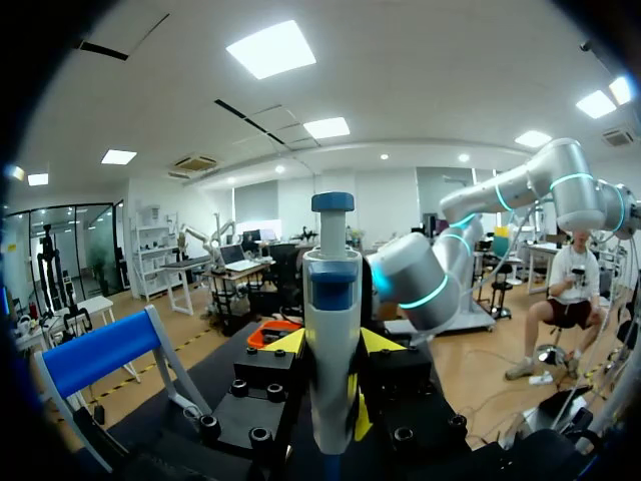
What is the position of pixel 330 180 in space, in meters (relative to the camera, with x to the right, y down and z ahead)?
(-0.015, -1.757, 5.162)

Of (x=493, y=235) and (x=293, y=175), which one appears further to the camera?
(x=293, y=175)

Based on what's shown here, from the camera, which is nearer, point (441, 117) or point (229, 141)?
point (441, 117)

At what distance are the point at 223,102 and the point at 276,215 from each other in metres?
3.996

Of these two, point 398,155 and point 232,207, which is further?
point 232,207

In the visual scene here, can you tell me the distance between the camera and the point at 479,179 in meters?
4.500

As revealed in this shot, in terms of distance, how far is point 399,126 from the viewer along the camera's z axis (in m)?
2.770

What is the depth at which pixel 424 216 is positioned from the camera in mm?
4938

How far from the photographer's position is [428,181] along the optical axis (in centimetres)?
485.4

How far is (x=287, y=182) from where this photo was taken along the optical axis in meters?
5.483

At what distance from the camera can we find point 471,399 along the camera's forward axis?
0.933m

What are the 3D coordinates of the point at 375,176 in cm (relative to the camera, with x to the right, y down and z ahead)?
(110.7, -183.8, 500.3)

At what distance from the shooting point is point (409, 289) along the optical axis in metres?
0.315

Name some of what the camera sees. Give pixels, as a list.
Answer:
- pipette [333,321]

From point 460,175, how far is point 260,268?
5.289 m

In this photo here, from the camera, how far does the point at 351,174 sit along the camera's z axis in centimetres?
505.5

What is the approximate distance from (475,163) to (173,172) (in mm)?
6954

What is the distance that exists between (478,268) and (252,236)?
5375 millimetres
